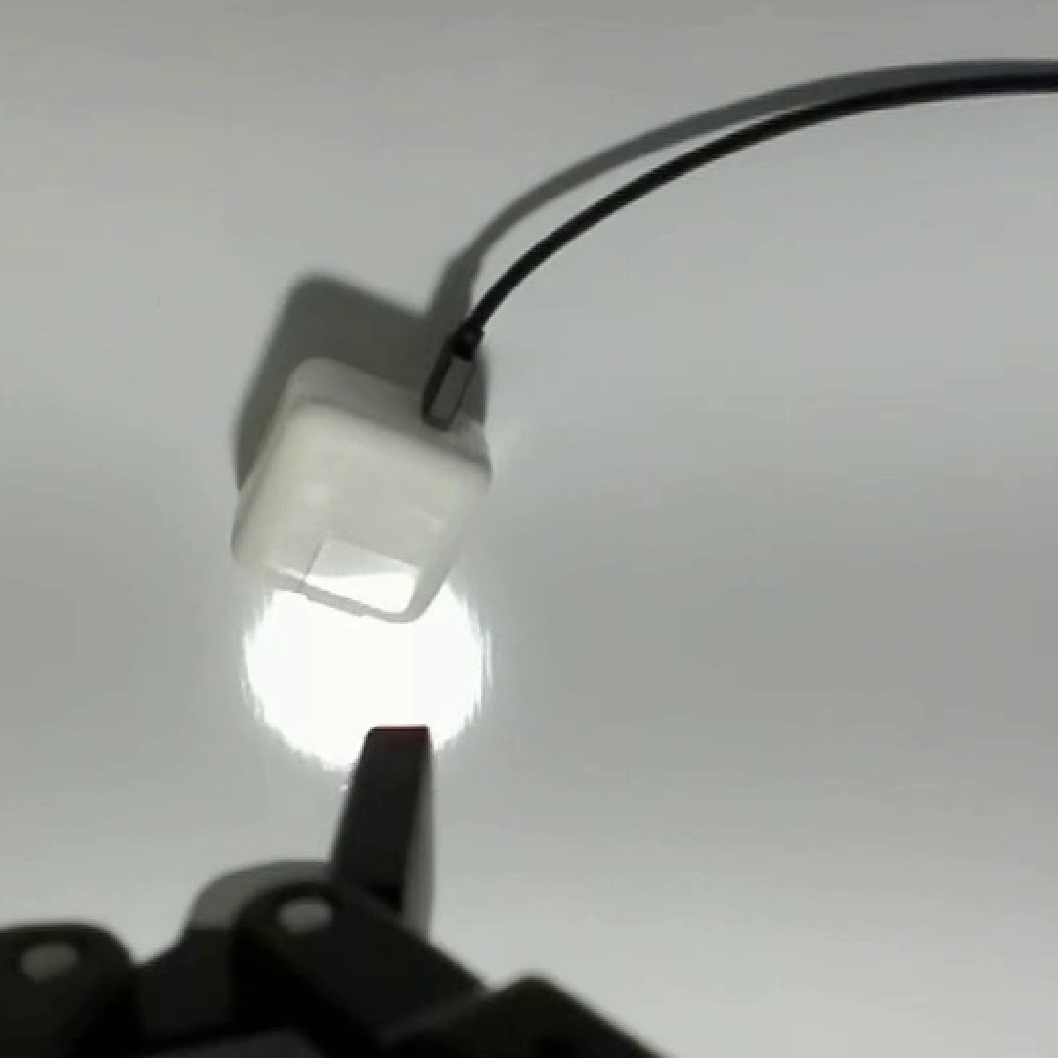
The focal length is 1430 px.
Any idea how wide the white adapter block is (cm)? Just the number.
4.4
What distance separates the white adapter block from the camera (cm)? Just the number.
28.8
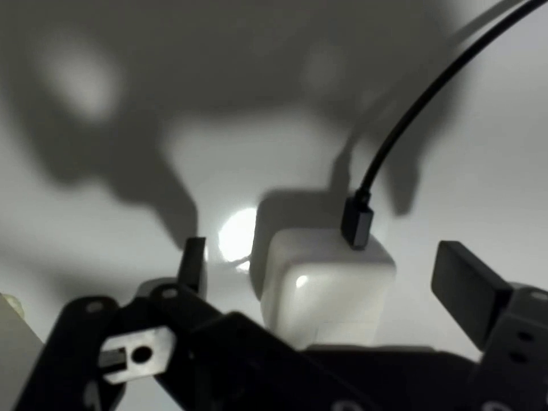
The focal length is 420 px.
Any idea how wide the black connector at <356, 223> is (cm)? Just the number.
1.1
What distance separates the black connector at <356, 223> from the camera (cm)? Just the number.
15.1
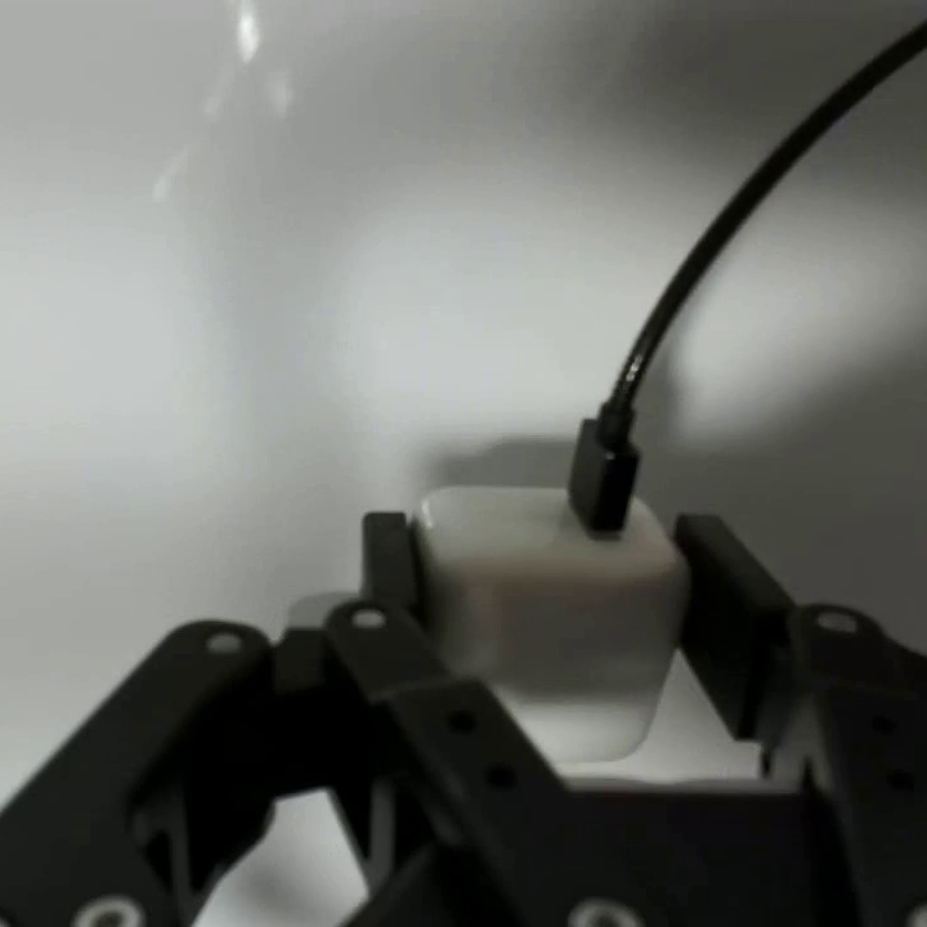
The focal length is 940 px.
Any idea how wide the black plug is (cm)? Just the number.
1.1
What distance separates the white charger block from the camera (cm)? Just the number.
15.4
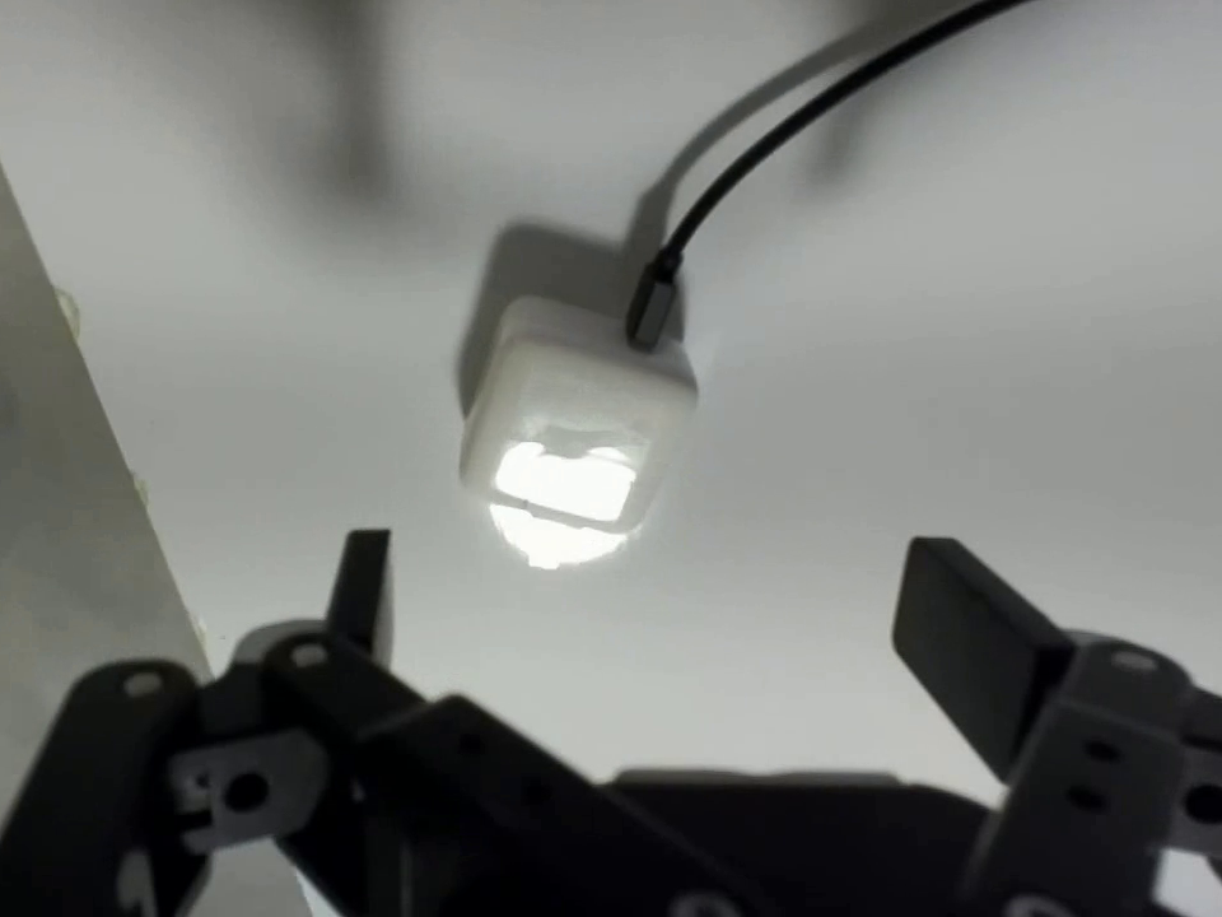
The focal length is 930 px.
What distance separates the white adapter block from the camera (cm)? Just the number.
19.6
